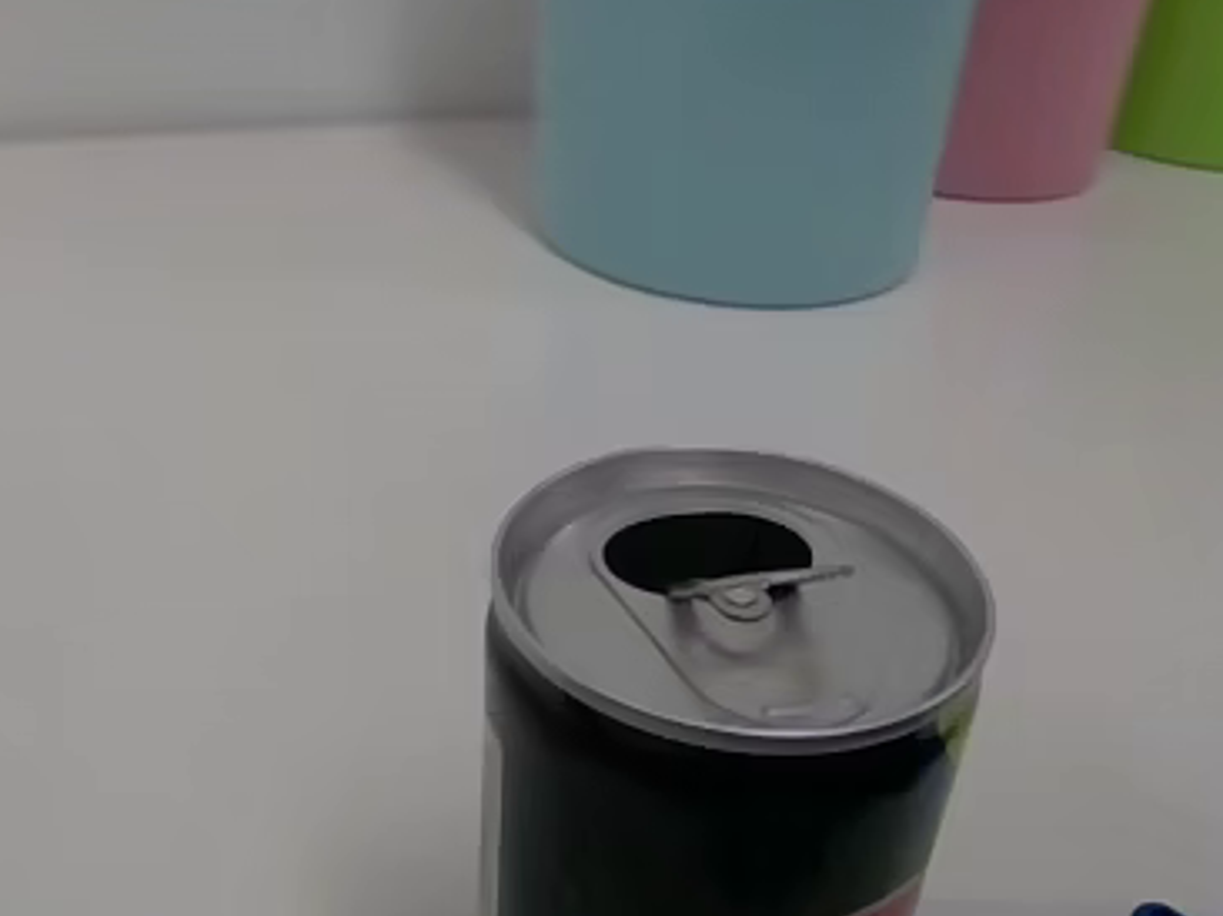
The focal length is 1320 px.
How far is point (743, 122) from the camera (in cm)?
42.3
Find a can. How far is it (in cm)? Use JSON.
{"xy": [720, 773], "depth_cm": 12.0}
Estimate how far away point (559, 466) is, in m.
0.36
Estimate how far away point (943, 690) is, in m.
0.13
